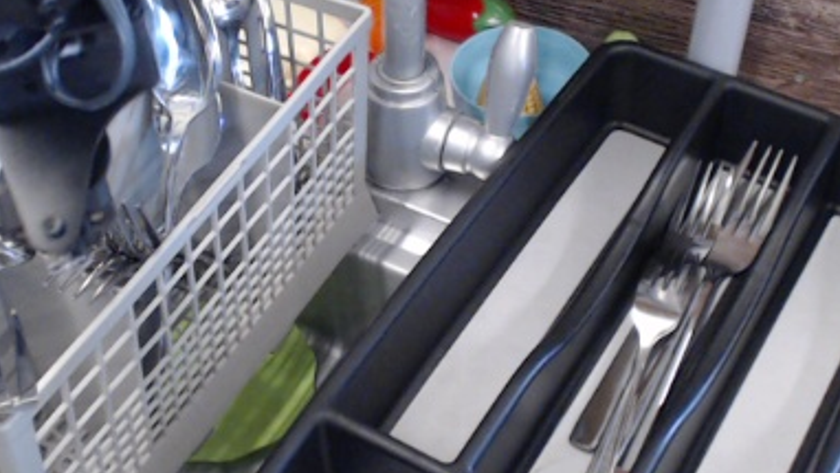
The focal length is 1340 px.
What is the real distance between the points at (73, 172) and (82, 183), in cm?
0.4
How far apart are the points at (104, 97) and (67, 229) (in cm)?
3.6
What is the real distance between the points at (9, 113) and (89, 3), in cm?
4.9
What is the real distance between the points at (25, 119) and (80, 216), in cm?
3.0
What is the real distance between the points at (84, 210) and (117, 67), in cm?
3.7
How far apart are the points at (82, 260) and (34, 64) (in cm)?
6.3
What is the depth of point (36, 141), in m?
0.343
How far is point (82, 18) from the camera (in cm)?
30.7
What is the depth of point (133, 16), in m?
0.311
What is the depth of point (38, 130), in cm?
34.3
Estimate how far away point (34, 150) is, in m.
0.342
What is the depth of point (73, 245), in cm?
33.8
